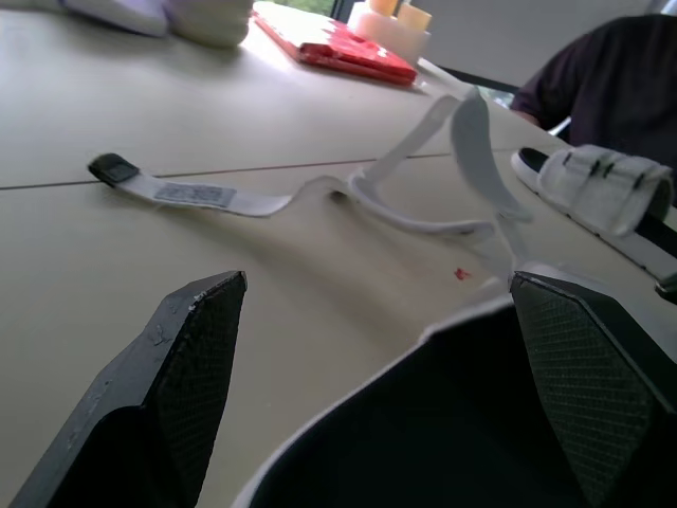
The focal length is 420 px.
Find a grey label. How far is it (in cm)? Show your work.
Position in the image: (191, 195)
Edges: (159, 191), (232, 197)
Size in pixels = √((232 − 159)² + (197 − 191)²) = 73 px
Actual size ≈ 3.8 cm
Distance from the camera = focal length × actual size ÷ size in pixels = 420 × 3.8 ÷ 73 = 21.9 cm
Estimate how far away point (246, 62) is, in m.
0.468
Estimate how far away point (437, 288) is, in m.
0.251
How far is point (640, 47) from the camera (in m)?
0.828
